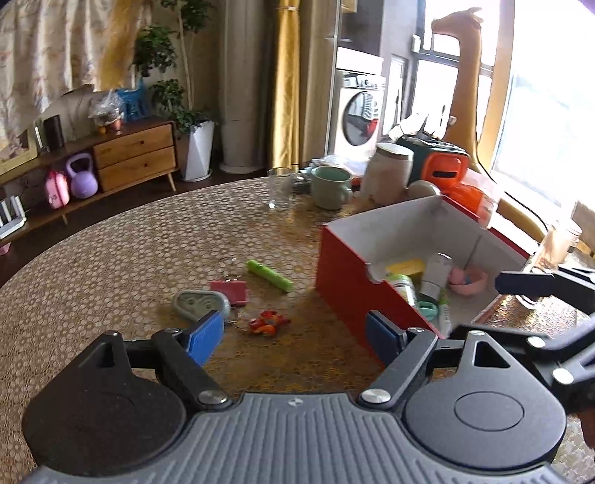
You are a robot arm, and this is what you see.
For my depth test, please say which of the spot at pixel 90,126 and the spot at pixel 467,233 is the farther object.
spot at pixel 90,126

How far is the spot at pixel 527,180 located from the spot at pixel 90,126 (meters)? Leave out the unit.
3.0

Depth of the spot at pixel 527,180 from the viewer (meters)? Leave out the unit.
1.4

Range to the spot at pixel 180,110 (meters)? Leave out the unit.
1.5

